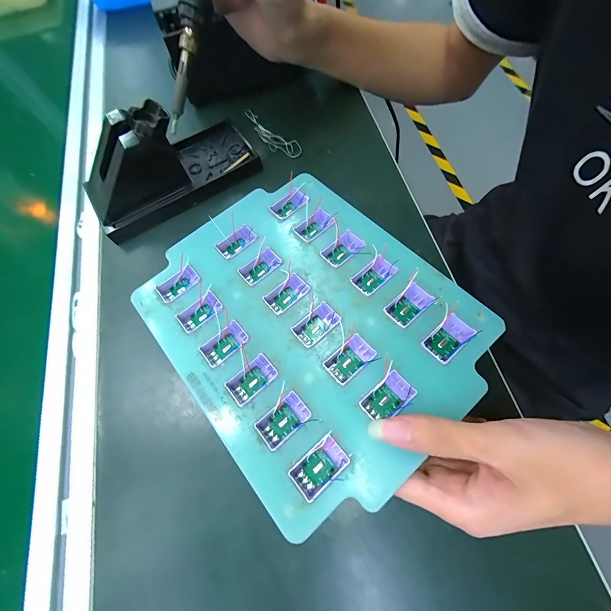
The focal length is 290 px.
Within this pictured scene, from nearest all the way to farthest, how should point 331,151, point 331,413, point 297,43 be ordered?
point 331,413 → point 297,43 → point 331,151

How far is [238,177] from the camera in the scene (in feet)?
0.96

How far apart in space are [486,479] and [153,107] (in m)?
0.34

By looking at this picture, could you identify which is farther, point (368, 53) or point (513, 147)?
point (513, 147)

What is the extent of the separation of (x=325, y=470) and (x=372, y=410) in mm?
44

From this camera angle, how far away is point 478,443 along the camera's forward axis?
14.5 cm

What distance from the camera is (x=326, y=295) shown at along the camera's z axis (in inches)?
8.15

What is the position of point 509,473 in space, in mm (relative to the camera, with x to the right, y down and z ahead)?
(96, 79, 138)

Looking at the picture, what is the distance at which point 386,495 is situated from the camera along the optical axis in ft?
0.51

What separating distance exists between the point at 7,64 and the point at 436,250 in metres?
0.96

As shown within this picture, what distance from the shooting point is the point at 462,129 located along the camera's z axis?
987 mm

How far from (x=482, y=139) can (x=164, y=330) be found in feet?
3.84

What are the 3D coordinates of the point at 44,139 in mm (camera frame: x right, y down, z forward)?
(-780, -497, 874)

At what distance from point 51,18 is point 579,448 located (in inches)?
32.45

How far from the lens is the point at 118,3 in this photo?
42.1 cm

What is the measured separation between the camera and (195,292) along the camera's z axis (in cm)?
21.8

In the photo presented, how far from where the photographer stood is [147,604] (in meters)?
0.17

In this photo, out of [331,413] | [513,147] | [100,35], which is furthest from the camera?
[513,147]

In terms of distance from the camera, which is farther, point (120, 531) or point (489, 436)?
point (120, 531)

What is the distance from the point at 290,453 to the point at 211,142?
305 mm

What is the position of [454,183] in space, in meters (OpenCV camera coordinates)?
(0.601, -0.491, 1.178)

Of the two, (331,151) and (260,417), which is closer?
(260,417)

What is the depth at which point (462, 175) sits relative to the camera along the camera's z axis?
1146 mm
